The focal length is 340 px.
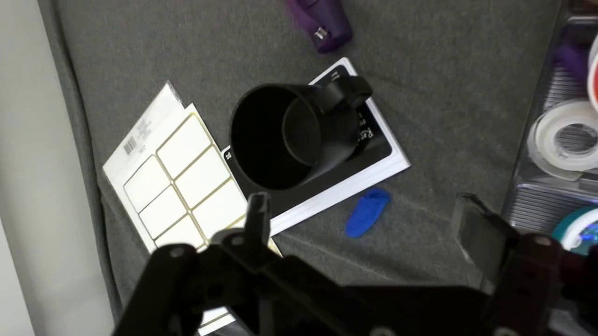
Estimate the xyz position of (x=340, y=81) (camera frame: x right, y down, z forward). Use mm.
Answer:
(34, -72, 281)

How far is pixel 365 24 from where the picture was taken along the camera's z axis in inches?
13.25

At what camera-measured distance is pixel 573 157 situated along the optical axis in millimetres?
276

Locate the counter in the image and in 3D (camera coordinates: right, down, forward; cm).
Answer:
(443,116), at (13.4, -4.9, 31.7)

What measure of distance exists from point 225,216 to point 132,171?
0.606 feet

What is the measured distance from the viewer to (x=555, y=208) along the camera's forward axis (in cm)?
28.9

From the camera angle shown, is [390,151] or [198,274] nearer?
[198,274]

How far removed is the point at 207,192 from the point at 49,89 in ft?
1.05

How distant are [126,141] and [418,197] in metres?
0.44

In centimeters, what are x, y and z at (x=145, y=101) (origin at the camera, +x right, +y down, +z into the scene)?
(-22.4, -10.0, 50.2)

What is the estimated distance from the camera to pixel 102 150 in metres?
0.56

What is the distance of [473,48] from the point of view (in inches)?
11.64

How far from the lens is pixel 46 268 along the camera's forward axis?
0.52 m

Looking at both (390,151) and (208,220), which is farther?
(208,220)

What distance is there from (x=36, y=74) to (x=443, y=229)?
61.9 cm

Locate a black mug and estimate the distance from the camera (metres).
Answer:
(294, 135), 0.340 metres

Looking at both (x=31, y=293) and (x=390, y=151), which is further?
(x=31, y=293)

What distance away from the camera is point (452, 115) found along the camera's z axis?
31.3 cm

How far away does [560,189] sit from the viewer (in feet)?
0.93

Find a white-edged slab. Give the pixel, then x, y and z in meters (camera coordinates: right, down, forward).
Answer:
(341, 190), at (0.046, 0.023, 0.371)
